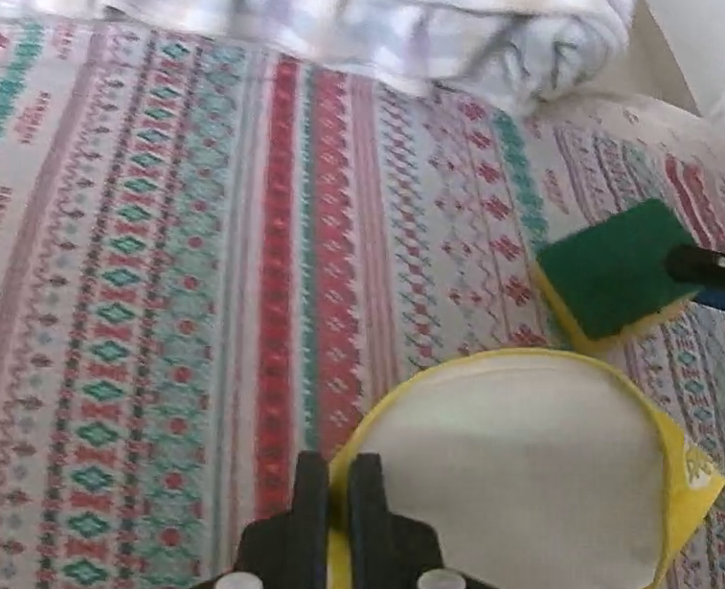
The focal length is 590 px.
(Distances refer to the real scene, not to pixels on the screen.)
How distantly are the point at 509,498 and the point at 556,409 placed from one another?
0.88 inches

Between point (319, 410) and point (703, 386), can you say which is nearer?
point (319, 410)

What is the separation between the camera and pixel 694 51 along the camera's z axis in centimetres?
116.4

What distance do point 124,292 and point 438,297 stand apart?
145mm

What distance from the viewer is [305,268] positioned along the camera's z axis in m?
0.268

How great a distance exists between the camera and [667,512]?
4.54 inches

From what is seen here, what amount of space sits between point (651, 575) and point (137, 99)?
0.315 m

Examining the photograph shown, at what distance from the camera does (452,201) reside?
322 millimetres

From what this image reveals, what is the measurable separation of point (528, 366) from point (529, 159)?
0.264 m

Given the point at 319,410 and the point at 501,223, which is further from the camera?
the point at 501,223

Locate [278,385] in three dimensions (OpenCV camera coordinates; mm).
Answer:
(-34, 37, 234)

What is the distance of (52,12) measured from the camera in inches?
10.68

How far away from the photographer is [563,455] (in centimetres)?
12.2

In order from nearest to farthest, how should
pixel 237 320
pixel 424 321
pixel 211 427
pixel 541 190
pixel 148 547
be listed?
pixel 148 547
pixel 211 427
pixel 237 320
pixel 424 321
pixel 541 190

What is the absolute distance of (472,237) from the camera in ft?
1.022

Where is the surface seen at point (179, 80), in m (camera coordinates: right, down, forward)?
(-0.103, -0.123, 0.310)

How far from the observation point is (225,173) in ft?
0.933

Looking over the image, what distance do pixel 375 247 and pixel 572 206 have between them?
146 millimetres

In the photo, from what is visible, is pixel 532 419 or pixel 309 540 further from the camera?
pixel 532 419

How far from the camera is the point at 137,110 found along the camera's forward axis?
0.955ft

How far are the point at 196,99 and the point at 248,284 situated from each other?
0.125 m

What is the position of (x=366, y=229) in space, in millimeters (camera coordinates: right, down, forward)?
(2, -32, 292)

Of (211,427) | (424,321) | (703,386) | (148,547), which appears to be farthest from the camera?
(703,386)
